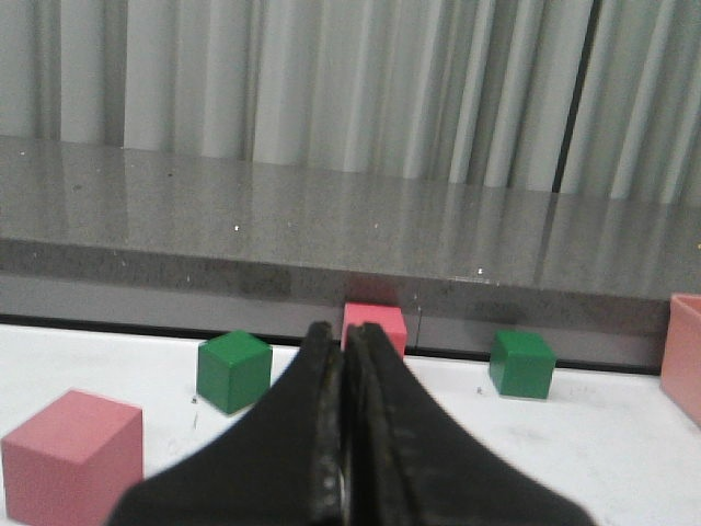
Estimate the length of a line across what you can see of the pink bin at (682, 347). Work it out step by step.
Real size ≈ 11.7 cm
Edge pixels: (681, 294), (681, 408)
Size in pixels = 408 - 294 = 114 px
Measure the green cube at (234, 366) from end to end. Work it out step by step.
Real size ≈ 7.2 cm
Edge pixels: (234, 331), (234, 411)
Size in pixels = 411 - 331 = 80 px
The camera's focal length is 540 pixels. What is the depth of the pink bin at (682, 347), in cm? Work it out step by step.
Distance = focal length × real size / size in pixels = 540 × 11.7 / 114 = 55.4 cm
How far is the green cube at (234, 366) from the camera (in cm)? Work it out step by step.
Distance = focal length × real size / size in pixels = 540 × 7.2 / 80 = 48.6 cm
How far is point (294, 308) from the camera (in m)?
0.59
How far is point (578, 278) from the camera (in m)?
0.62
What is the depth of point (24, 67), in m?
1.13
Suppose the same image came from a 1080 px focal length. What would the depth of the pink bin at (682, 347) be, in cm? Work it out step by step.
Distance = focal length × real size / size in pixels = 1080 × 11.7 / 114 = 110.8 cm
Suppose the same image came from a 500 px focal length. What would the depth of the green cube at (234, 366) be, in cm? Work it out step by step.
Distance = focal length × real size / size in pixels = 500 × 7.2 / 80 = 45.0 cm
